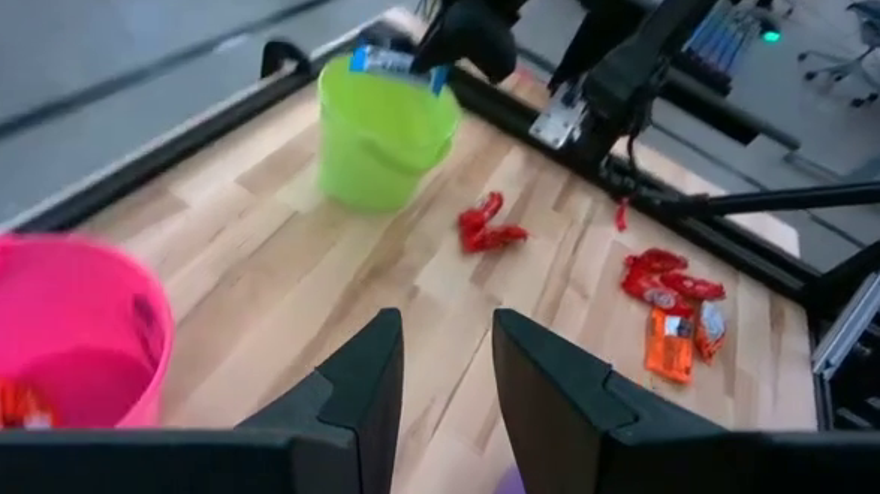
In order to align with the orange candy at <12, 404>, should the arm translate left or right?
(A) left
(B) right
(A) left

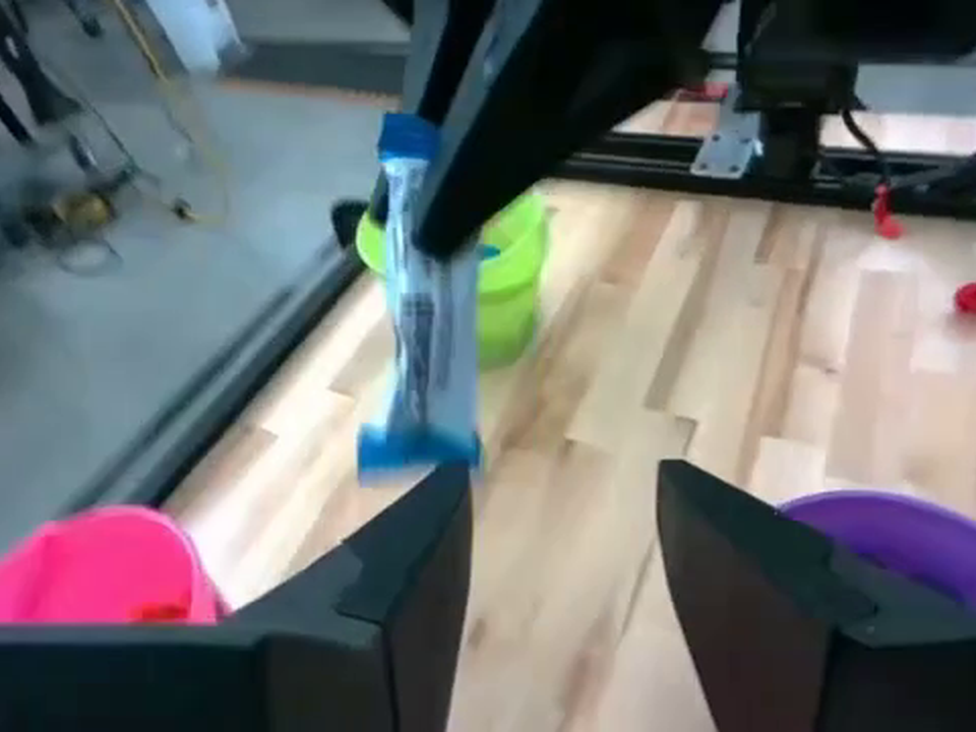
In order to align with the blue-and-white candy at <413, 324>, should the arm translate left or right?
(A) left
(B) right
(A) left

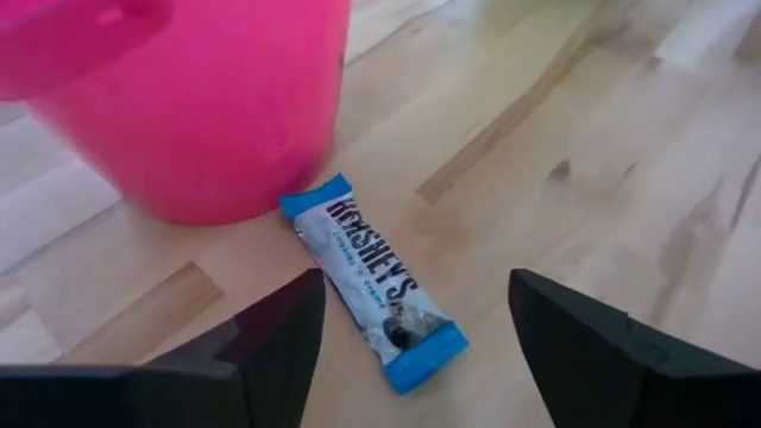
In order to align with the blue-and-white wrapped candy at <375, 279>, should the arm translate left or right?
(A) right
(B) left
(B) left

